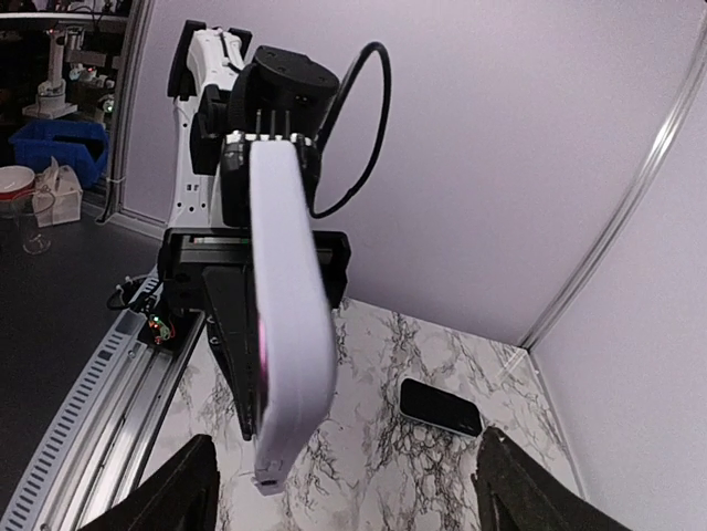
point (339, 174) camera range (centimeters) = 67.4
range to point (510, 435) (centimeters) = 59.7
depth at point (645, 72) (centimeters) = 54.0
